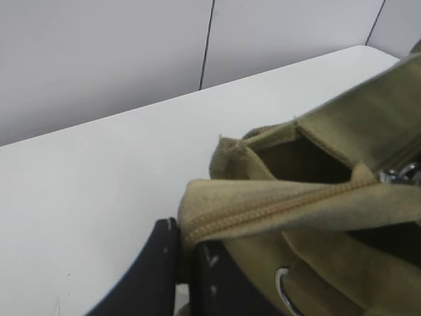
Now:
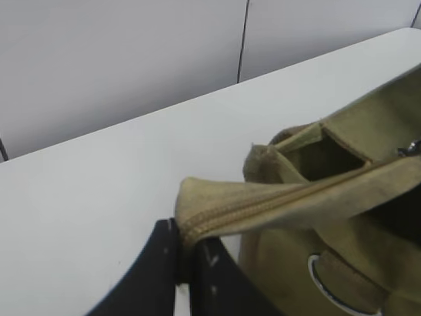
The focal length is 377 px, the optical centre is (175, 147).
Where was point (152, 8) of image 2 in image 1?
[113, 7]
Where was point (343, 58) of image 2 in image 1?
[302, 71]
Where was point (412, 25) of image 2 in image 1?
[366, 43]
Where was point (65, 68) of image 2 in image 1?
[15, 64]
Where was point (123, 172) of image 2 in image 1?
[75, 178]
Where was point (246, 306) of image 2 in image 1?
on the gripper
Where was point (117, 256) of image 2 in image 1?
[64, 270]
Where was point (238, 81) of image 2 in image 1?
[200, 88]
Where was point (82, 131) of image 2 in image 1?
[33, 133]
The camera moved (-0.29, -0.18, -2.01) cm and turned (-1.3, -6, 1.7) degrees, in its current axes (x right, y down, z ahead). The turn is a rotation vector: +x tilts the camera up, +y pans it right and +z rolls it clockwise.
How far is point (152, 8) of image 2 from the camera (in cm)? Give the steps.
In image 1: (113, 7)
Lens distortion: small
Corrected for the turn = (113, 7) rotated by (1.3, 6, -1.7) degrees = (148, 0)
Parallax in y = 0 - 8 = -8 px, too small to triangulate
Depth by eye ≈ 46.1 cm
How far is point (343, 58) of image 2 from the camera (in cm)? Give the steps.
In image 1: (302, 71)
Lens distortion: small
Corrected for the turn = (302, 71) rotated by (1.3, 6, -1.7) degrees = (346, 54)
Parallax in y = 54 - 58 = -4 px, too small to triangulate
Depth by eye ≈ 63.0 cm
